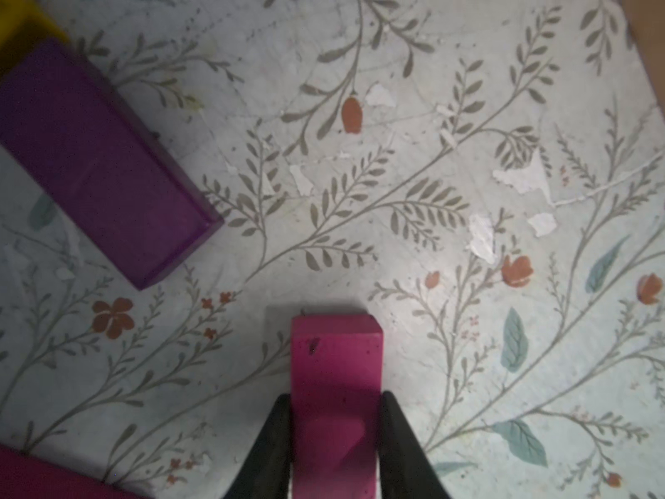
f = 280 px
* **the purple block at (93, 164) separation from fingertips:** 3.9 inches
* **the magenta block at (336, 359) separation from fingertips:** 0.9 inches
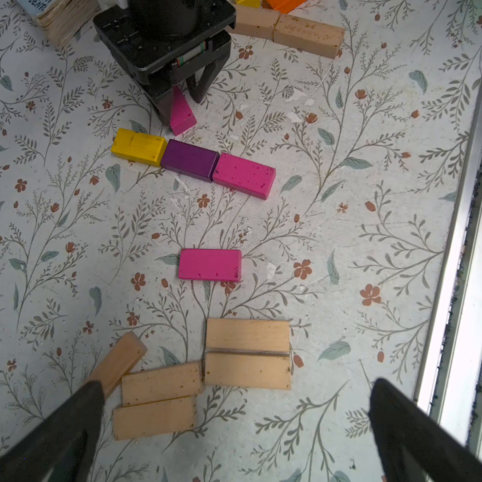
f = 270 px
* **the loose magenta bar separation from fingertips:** 6.6 inches
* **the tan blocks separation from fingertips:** 5.9 inches
